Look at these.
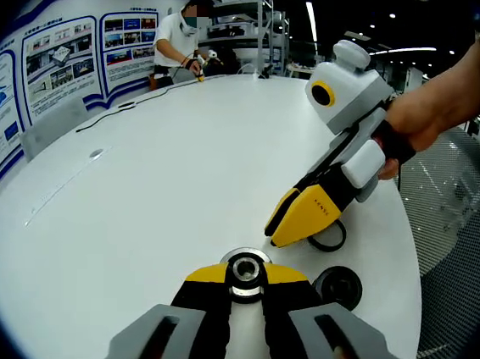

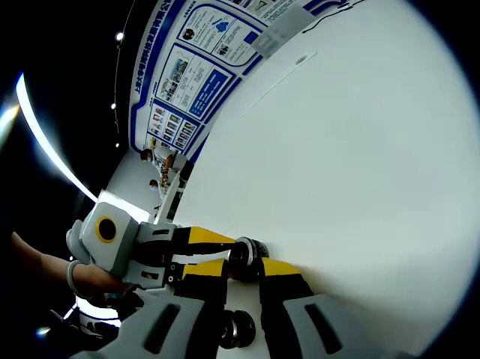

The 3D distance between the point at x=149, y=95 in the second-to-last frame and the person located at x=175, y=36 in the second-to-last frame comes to 666 millimetres.
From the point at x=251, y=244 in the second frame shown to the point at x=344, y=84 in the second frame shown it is 206 millimetres.
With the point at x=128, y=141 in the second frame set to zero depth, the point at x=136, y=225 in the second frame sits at -3388 millimetres.
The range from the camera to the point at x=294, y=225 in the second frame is 124 millimetres.
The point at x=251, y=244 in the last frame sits 125 millimetres from the camera.
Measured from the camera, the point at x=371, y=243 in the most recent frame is 65 millimetres away.
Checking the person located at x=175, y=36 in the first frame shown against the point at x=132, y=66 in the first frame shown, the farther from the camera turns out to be the point at x=132, y=66 in the first frame shown.
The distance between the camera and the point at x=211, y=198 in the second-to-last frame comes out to 208 millimetres.
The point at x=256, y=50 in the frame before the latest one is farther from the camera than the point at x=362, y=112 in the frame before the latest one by 1968 millimetres.
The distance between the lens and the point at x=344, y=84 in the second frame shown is 133 millimetres.
